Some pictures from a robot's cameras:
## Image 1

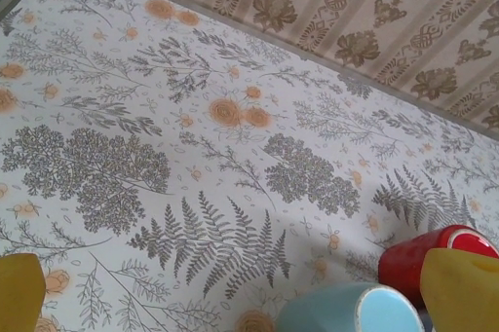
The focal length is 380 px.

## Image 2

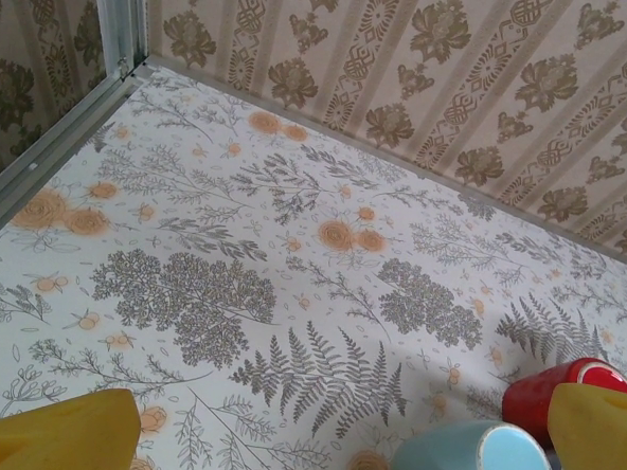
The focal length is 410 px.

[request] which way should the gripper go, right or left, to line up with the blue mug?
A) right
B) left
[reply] A) right
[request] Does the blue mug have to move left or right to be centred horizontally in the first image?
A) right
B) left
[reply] B) left
